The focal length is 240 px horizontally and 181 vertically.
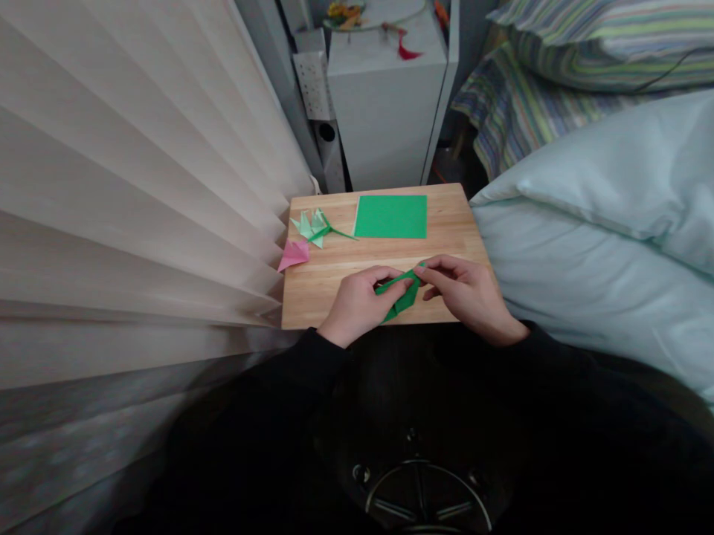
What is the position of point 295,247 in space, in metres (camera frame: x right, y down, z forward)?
(-0.122, -0.051, 0.472)

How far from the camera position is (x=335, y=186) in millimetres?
910

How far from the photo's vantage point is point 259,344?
0.460 meters

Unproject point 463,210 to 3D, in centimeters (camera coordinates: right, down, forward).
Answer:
(23.0, -16.2, 50.6)

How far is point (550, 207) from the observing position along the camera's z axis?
0.401m

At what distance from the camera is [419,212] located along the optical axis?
0.514m

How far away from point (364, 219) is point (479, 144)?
58.5 cm

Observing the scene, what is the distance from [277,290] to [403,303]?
1.001ft

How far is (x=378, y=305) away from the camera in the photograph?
0.259m

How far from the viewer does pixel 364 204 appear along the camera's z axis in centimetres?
54.1

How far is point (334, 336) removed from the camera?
24.3 cm

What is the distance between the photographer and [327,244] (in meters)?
0.504

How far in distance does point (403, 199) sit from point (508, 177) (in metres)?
0.200

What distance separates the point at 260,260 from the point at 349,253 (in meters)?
0.170

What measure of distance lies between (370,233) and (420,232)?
0.103m

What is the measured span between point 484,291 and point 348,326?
147 millimetres

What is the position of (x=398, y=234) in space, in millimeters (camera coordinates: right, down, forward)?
(88, -91, 493)

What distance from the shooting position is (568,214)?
14.65 inches
